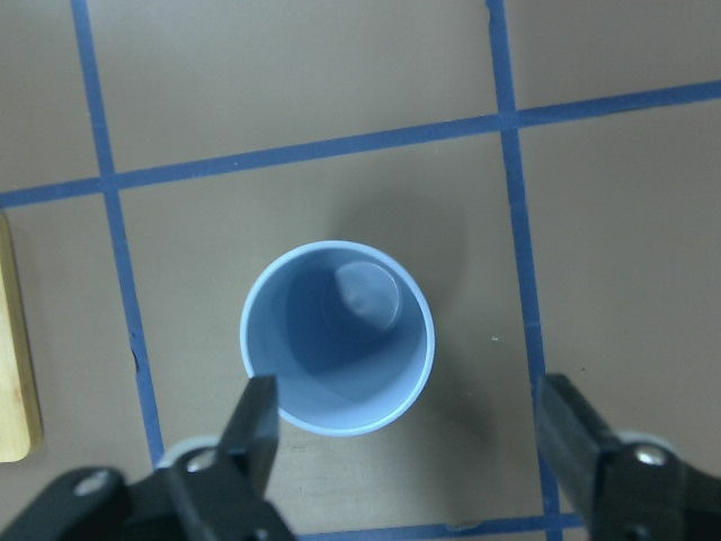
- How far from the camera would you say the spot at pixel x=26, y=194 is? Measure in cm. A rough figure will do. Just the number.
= 34
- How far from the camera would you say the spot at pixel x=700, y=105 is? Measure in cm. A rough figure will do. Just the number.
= 30
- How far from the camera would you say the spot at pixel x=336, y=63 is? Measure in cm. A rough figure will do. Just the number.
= 31
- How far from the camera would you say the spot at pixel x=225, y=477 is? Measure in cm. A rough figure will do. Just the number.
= 10
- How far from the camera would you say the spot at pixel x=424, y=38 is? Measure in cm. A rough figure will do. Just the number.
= 31
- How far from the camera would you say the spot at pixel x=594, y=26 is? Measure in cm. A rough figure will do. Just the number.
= 30
